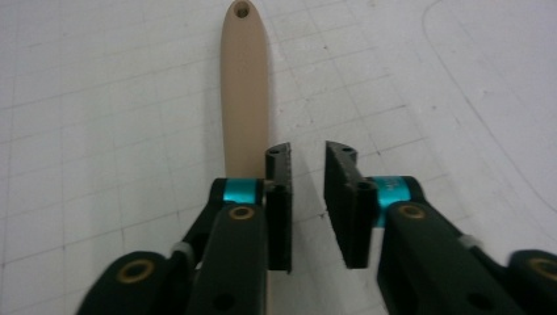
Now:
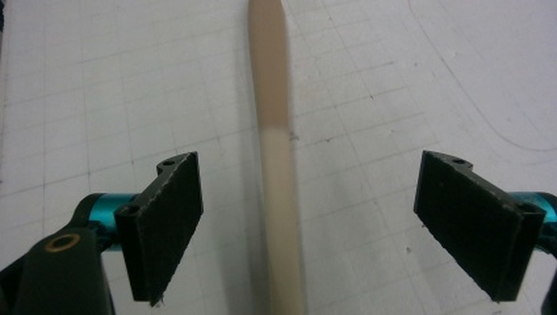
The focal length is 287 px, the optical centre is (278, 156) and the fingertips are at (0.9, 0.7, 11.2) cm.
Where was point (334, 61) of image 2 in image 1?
[330, 103]
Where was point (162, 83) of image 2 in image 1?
[111, 135]
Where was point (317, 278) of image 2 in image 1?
out of view
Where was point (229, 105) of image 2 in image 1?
[195, 165]
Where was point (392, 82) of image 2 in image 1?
[404, 131]
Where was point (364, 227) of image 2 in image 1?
out of view
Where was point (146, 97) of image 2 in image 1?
[90, 155]
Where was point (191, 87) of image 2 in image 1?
[147, 140]
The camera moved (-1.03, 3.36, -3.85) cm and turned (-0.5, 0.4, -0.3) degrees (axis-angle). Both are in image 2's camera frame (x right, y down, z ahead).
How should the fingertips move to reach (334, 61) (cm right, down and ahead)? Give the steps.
Same point in image 1: (330, 103)
Lens distortion: small
Without the rotation = (330, 103) rotated by (0.5, -0.4, 0.3) degrees = (328, 101)
Shift in y = 101 - 61 = 40 px
Pixels from centre = 101 - 156 = -55 px
Depth = (focal length * move down - pixels from centre * move ahead) / shift = (287 * 3.36 - (-55) * (-3.85)) / 40 = (964.32 - 211.75) / 40 = 752.57 / 40 = 18.8 cm
Right of the camera = (x - centre x) * depth / focal length = (334 - 278) * 18.8 / 287 = 3.7 cm
Down from the camera = (y - centre y) * depth / focal length = (61 - 156) * 18.8 / 287 = -6.2 cm
From the fingertips = (right, down, depth) - fingertips = (3.7, -6.2, 18.8) - (0.9, 0.7, 11.2) = (2.8, -6.9, 7.6) cm
Is that point where the fingertips would close? no
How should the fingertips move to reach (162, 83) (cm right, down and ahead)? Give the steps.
Same point in image 1: (111, 135)
Lens distortion: small
Without the rotation = (111, 135) rotated by (0.5, -0.4, 0.3) degrees = (108, 132)
Shift in x = 108 - 162 = -54 px
Pixels from centre = 108 - 278 = -170 px
Depth = (focal length * move right - pixels from centre * move ahead) / shift = (287 * (-1.03) - (-170) * (-3.85)) / (-54) = (-295.61 - 654.5) / (-54) = -950.11 / (-54) = 17.6 cm
Right of the camera ~ -7.2 cm
Down from the camera ~ -4.6 cm
From the fingertips = (right, down, depth) - fingertips = (-7.2, -4.6, 17.6) - (0.9, 0.7, 11.2) = (-8.1, -5.3, 6.4) cm
Is that point where the fingertips would close? no
